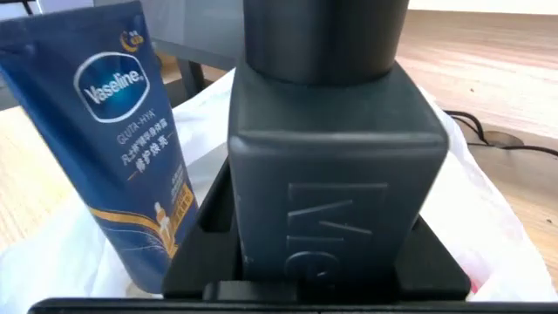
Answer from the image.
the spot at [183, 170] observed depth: 7.3 inches
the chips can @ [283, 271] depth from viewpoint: no chips can visible
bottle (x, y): [327, 166]
